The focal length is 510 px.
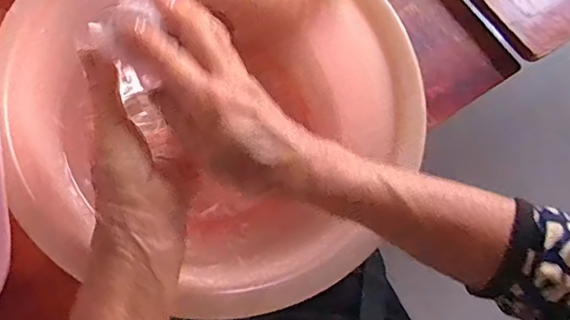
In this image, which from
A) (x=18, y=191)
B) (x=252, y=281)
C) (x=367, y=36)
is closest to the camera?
(x=18, y=191)

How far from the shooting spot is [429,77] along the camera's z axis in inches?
21.65

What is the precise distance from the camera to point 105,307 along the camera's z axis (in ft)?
0.905

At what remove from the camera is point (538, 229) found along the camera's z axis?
1.080 feet

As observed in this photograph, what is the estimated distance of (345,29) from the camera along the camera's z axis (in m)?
0.459

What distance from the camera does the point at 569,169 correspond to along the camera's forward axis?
162.0 centimetres

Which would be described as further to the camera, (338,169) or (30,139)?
(30,139)

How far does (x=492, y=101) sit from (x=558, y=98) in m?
0.171

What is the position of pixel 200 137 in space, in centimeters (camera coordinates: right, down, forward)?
(-4.9, -1.3, 29.4)

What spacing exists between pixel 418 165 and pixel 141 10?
0.233 meters

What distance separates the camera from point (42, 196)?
1.167 feet

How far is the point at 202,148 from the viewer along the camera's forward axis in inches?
11.66

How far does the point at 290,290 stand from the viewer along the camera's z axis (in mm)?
366

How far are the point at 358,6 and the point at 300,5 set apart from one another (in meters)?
0.066

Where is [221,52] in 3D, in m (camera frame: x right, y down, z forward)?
(-0.040, -0.066, 0.309)

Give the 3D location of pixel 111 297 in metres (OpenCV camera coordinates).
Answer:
(-0.095, 0.075, 0.277)

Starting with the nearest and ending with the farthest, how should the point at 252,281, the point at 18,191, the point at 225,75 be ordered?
1. the point at 225,75
2. the point at 18,191
3. the point at 252,281

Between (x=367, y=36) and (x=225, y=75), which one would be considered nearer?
(x=225, y=75)

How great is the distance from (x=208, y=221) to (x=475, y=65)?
32.0cm

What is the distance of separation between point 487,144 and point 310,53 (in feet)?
4.388

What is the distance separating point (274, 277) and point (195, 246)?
0.100 metres

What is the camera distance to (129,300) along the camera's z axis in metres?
0.279
